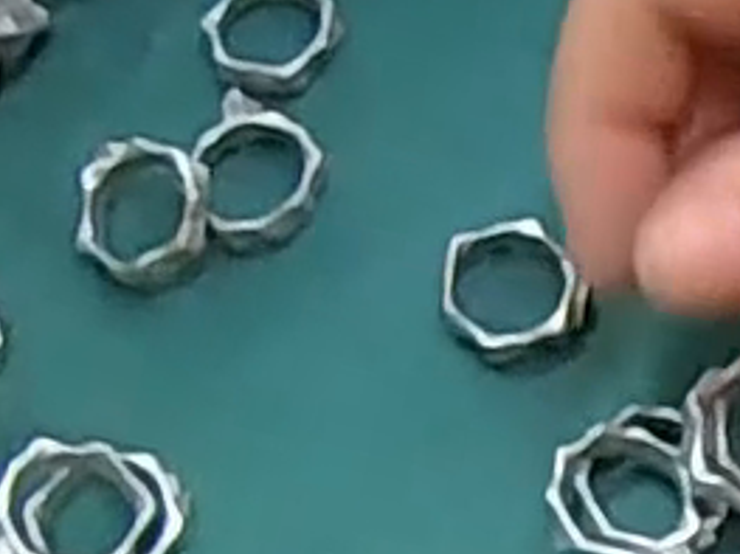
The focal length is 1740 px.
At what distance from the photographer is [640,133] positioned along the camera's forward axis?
0.217 meters

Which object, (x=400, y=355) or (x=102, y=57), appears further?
(x=102, y=57)

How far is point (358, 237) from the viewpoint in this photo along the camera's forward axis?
0.876 ft

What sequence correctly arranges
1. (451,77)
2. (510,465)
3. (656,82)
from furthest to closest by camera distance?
1. (451,77)
2. (510,465)
3. (656,82)

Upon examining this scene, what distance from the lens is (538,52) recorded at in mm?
278

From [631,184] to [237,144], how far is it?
0.078 metres

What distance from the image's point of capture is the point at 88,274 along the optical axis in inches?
10.55

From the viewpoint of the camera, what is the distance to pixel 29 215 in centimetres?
27.3

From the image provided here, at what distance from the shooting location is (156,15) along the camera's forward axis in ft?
0.959

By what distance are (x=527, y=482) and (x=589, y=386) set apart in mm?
17

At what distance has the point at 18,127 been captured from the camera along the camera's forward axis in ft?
0.928

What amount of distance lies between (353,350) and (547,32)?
62mm

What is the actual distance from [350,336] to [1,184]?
6.1 cm

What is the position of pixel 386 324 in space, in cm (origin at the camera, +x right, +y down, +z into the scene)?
(0.3, 0.7, 26.1)

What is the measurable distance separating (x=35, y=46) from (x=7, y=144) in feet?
0.062

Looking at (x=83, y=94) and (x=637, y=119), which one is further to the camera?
(x=83, y=94)

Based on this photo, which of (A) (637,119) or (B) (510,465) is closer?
(A) (637,119)

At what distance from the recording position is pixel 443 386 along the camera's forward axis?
0.835 ft

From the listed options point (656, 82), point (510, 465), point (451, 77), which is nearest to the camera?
point (656, 82)

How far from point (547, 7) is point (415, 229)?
0.149 feet

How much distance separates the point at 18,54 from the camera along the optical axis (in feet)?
0.951

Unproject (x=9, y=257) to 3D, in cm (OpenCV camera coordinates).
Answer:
(-5.4, -0.3, 27.1)

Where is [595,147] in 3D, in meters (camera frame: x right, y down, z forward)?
(0.028, -0.016, 0.218)
